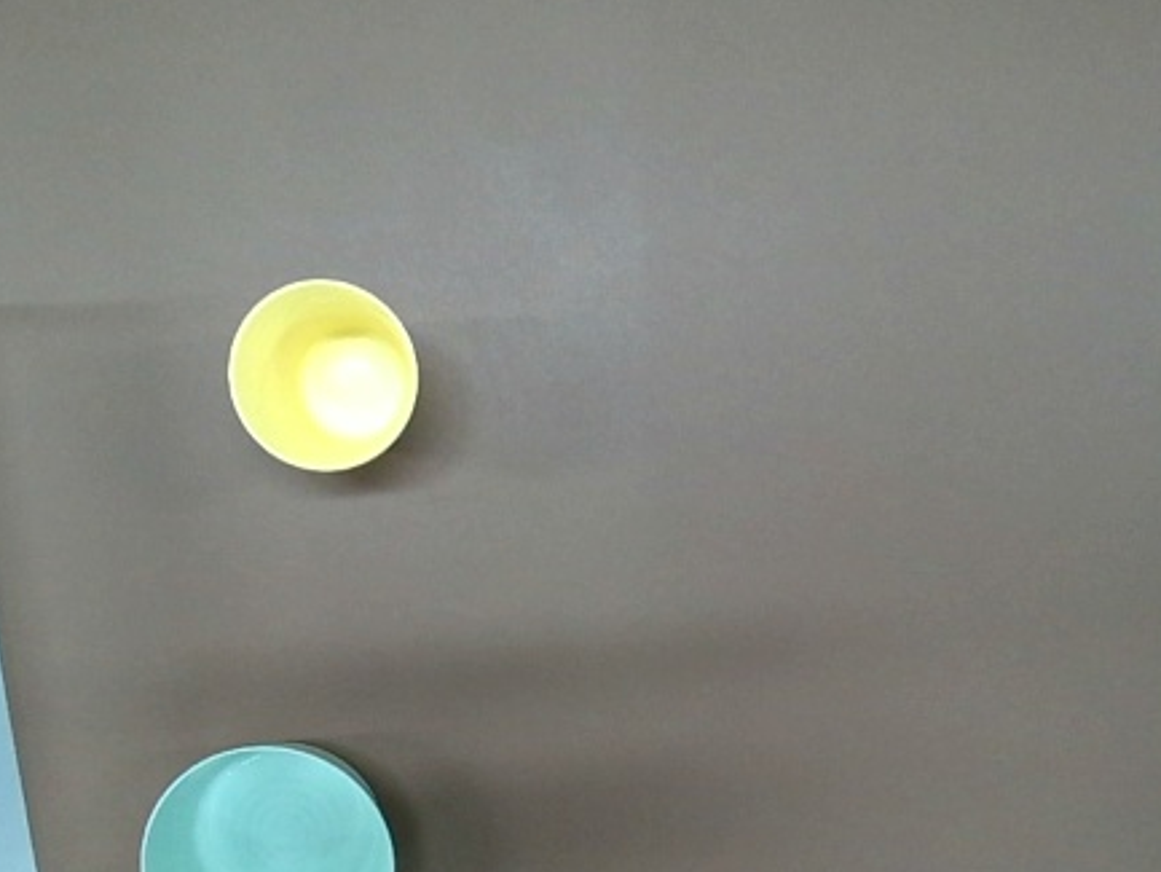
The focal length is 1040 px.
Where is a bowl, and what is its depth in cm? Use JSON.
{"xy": [269, 865], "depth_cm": 52.2}
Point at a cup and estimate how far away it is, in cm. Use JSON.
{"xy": [325, 379], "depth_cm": 48.9}
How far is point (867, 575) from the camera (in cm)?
52.9
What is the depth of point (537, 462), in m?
0.518
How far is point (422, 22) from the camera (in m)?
0.477
